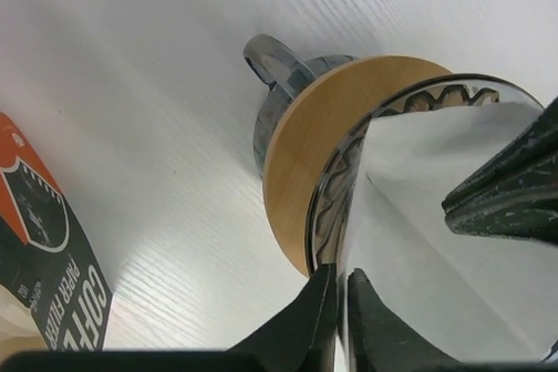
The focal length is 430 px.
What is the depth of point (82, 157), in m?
0.260
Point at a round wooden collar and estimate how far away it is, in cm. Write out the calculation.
Position in the image: (322, 115)
Edge pixels: (271, 228), (394, 55)
Size in pixels = sqrt((394 - 271)^2 + (228 - 55)^2) = 212 px
Real size: about 9.5 cm
Distance = focal length * real size / size in pixels = 430 * 9.5 / 212 = 19.3 cm
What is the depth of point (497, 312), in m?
0.161
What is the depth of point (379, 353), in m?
0.078
